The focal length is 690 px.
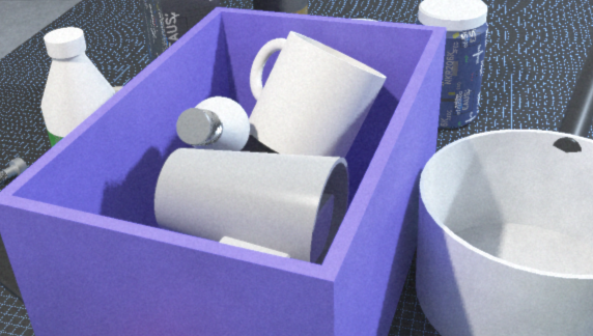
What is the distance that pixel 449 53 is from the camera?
69.1 cm

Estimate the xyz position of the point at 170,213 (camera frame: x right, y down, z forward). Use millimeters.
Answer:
(-77, 28, 420)

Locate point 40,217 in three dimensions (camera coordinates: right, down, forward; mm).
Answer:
(-139, 27, 366)

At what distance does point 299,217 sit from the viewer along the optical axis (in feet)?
1.259

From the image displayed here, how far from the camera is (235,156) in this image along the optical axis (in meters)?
0.422

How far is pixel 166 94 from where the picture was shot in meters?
0.529

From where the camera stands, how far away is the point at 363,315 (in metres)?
0.403

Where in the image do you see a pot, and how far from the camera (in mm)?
(552,228), 597 mm

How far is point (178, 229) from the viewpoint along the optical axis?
42.6cm

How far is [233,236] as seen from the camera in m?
0.405

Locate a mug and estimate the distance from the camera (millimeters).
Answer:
[310, 98], 503 millimeters

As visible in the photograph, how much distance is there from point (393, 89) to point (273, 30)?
0.375 feet

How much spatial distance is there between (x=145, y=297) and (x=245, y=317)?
0.196 ft

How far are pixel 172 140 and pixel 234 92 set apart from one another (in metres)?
0.110

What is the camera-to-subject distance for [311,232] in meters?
0.381

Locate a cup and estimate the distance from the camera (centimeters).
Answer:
[251,197], 39.7 centimeters

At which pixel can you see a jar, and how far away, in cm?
[458,54], 69.1 cm

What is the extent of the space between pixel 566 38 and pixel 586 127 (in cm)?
40.3
